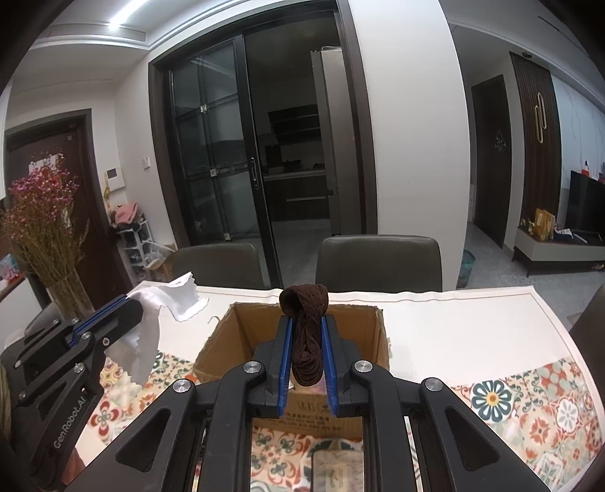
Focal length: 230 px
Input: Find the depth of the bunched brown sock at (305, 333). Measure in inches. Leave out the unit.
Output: 4.6
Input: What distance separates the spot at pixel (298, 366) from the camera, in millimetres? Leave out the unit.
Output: 111
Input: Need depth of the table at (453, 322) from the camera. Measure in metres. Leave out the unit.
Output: 0.445
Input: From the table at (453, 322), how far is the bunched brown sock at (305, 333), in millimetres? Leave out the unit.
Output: 483
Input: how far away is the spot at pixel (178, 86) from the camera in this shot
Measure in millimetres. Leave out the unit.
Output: 1222
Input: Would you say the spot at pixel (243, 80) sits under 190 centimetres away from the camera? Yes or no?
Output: yes
